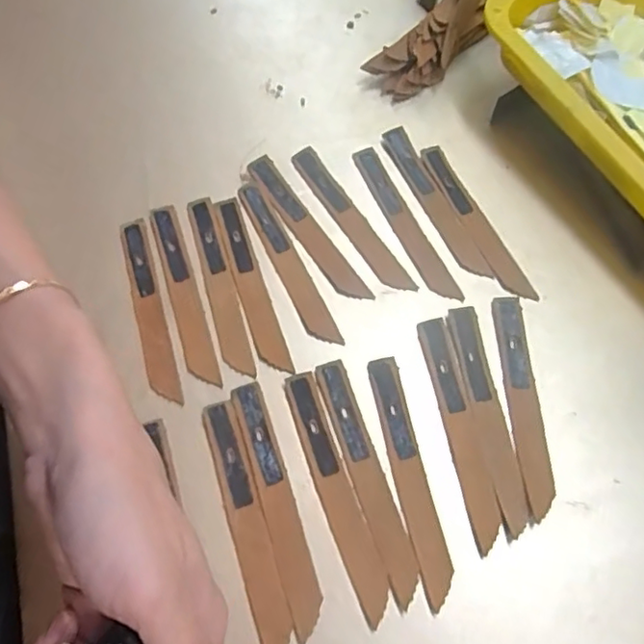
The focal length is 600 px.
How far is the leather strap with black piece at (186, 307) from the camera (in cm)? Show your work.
Opposite edges: (160, 208), (208, 383)
Real size ≈ 11.1 cm
Size in the image = √((208 − 160)² + (383 − 208)²) = 181 px
Distance from the camera = focal length × real size ÷ size in the image = 600 × 11.1 ÷ 181 = 36.8 cm
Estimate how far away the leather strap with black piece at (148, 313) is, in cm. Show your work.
Opposite edges: (131, 222), (168, 400)
Real size ≈ 11.0 cm
Size in the image = √((168 − 131)² + (400 − 222)²) = 182 px
Distance from the camera = focal length × real size ÷ size in the image = 600 × 11.0 ÷ 182 = 36.3 cm
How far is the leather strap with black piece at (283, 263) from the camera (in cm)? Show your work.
Opposite edges: (246, 183), (329, 343)
Real size ≈ 11.4 cm
Size in the image = √((329 − 246)² + (343 − 183)²) = 180 px
Distance from the camera = focal length × real size ÷ size in the image = 600 × 11.4 ÷ 180 = 38.0 cm
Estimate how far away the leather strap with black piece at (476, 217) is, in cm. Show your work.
Opposite edges: (425, 148), (525, 298)
Real size ≈ 11.9 cm
Size in the image = √((525 − 425)² + (298 − 148)²) = 180 px
Distance from the camera = focal length × real size ÷ size in the image = 600 × 11.9 ÷ 180 = 39.7 cm
